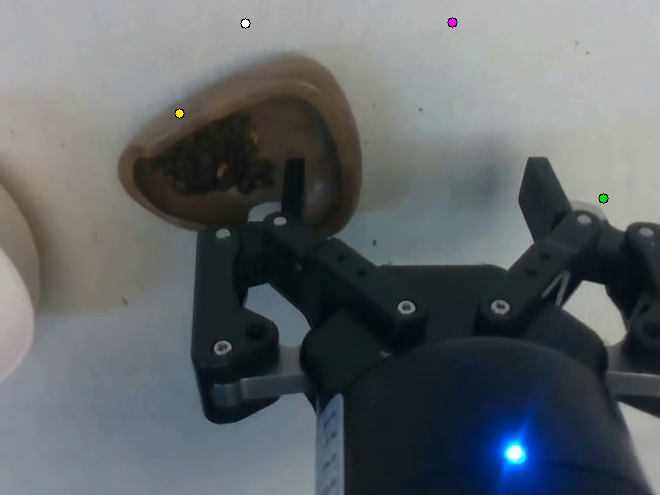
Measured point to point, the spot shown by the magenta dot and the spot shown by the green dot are 4.4 inches apart.
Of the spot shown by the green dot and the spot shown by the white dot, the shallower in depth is the spot shown by the white dot.
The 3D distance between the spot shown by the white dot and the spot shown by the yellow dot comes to 1.6 inches.
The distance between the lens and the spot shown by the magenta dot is 9.1 inches.
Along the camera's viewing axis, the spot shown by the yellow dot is 9.2 inches out.
